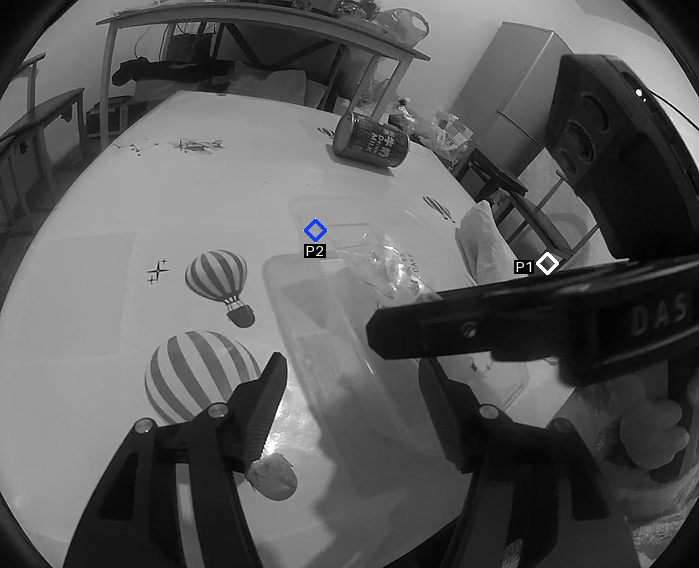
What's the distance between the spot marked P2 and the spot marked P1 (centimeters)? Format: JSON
{"value_cm": 167.0}
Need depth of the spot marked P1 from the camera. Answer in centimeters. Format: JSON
{"value_cm": 132.0}
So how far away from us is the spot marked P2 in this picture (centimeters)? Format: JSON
{"value_cm": 21.5}
